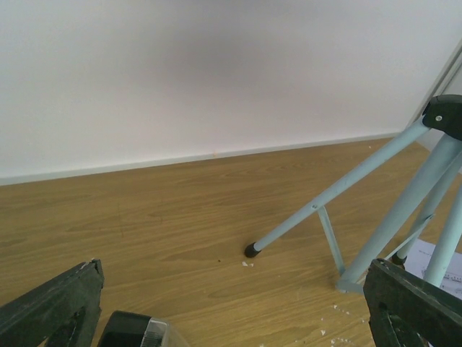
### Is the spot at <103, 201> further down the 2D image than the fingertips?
No.

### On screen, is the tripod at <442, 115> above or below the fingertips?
In the frame, the tripod at <442, 115> is above the fingertips.

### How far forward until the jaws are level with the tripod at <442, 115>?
Still 167 mm.

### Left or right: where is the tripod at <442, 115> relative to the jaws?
Right, I think.

